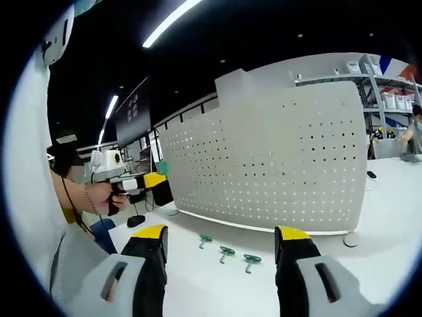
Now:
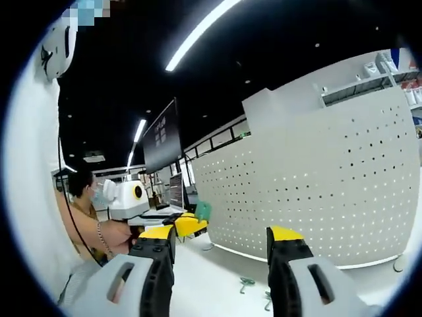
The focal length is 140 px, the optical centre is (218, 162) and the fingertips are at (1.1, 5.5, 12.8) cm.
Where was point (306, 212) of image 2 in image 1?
[269, 187]
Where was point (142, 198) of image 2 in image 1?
[119, 163]
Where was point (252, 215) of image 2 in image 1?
[217, 186]
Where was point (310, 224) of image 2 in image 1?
[274, 198]
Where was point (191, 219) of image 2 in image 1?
[156, 175]
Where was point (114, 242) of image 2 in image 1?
[98, 199]
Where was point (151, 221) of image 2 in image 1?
[127, 178]
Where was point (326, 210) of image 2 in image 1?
[288, 186]
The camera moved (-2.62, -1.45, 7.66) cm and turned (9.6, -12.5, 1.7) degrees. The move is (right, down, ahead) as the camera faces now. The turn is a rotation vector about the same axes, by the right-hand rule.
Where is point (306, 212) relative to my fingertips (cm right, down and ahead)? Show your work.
In image 1: (269, 187)
Lens distortion: too large to triangulate
Depth by eye: about 24.5 cm
Right of the camera: about 19.1 cm
Down from the camera: about 11.0 cm
Offset = (right, down, depth) - fingertips = (19.1, 11.0, 24.5) - (1.1, 5.5, 12.8) = (18.0, 5.5, 11.7) cm
Between the fingers? no
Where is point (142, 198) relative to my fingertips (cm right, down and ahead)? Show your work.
In image 1: (119, 163)
Lens distortion: too large to triangulate
Depth by eye: about 22.6 cm
Right of the camera: about -14.3 cm
Down from the camera: about 6.7 cm
Offset = (right, down, depth) - fingertips = (-14.3, 6.7, 22.6) - (1.1, 5.5, 12.8) = (-15.4, 1.2, 9.8) cm
Between the fingers? no
